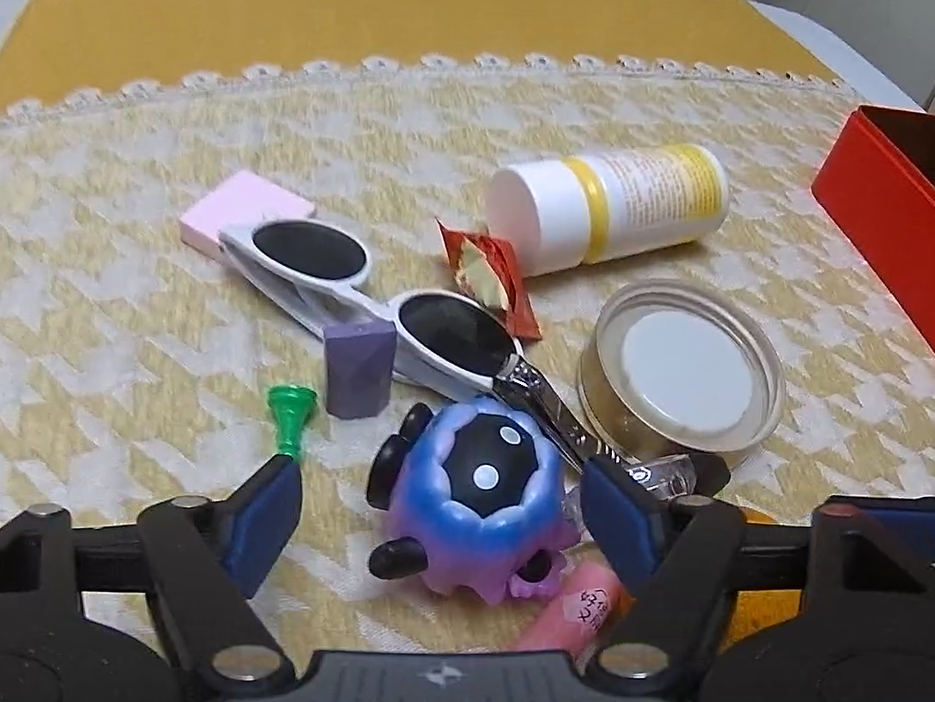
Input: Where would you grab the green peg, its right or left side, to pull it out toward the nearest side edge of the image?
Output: left
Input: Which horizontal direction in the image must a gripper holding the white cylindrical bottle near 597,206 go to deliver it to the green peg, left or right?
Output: left
